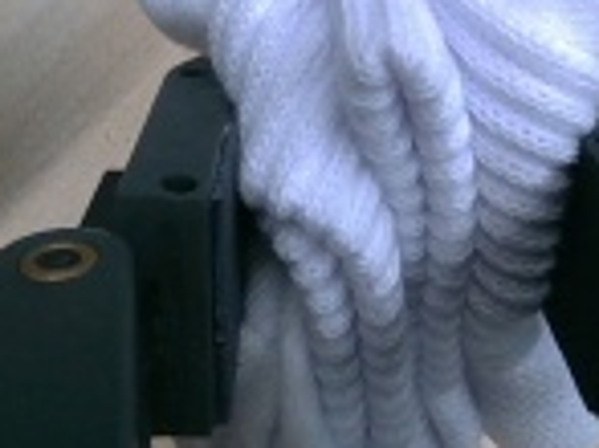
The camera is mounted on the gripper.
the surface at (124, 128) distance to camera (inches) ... 6.1
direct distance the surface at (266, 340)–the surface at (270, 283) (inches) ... 0.2
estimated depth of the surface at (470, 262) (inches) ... 3.7
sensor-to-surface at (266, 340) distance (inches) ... 3.7
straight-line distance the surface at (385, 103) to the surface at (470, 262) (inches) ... 0.8
